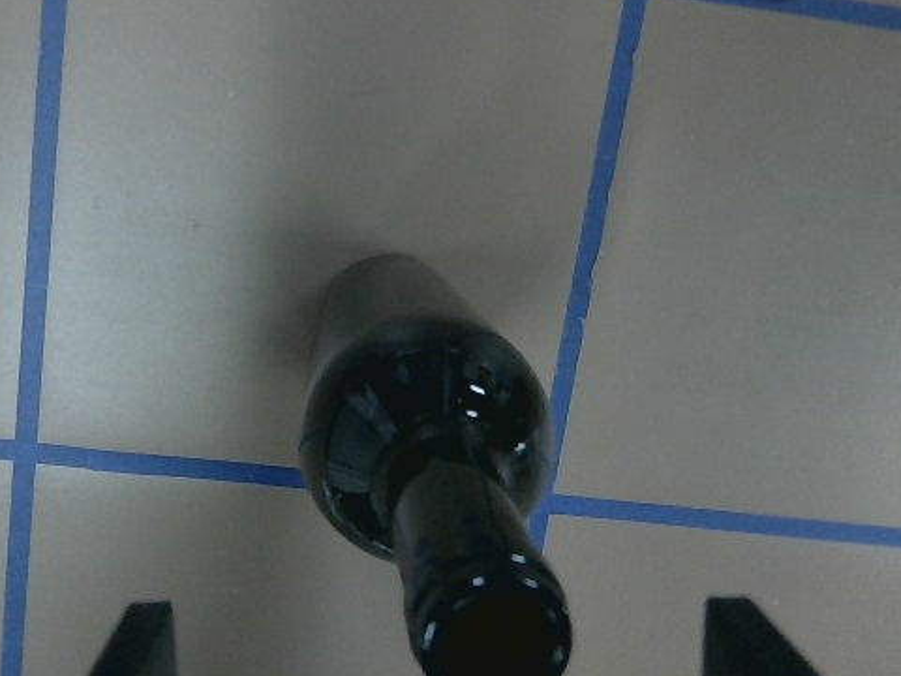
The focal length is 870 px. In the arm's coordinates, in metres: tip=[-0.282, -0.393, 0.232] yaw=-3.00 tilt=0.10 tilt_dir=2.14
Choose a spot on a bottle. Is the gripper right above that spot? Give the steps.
Bottle: pixel (428, 453)
Where the gripper would land: (432, 618)
Error right in the picture ~ 0.005 m
Error up in the picture ~ 0.011 m
Picture right, in the arm's axes = (cos(yaw), sin(yaw)) = (cos(-3.00), sin(-3.00)) = (-0.990, -0.141)
Picture up, in the arm's axes = (-sin(yaw), cos(yaw)) = (0.141, -0.990)
Move = error right * picture right + error up * picture up = 0.005 * (-0.990, -0.141) + 0.011 * (0.141, -0.990) = (-0.003, -0.012) m
New position = tip + move = (-0.282, -0.393) + (-0.003, -0.012) = (-0.285, -0.405) m
Length of the move = sqrt((-0.003)**2 + (-0.012)**2) = 0.012 m
Lined up (within 0.02 m)? 0.012 < 0.02, so yes
